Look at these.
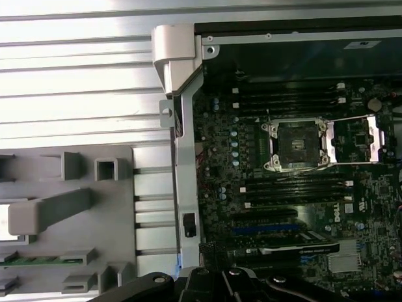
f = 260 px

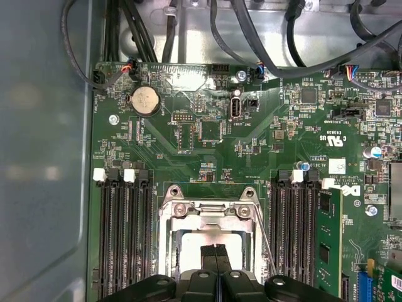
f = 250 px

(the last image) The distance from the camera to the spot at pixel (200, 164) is 0.19 meters.
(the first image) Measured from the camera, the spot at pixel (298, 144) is 0.37 meters away.
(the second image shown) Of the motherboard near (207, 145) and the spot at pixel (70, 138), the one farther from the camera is the motherboard near (207, 145).
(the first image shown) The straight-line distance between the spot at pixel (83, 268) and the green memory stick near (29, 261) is 0.07 meters.
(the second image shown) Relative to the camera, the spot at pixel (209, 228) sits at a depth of 0.18 meters.
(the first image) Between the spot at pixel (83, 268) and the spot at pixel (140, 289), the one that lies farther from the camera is the spot at pixel (83, 268).
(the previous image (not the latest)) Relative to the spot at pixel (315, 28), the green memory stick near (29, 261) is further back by 0.13 meters.
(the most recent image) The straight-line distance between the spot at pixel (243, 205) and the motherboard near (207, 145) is 0.05 meters.
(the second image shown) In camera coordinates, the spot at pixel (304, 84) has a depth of 0.19 meters.
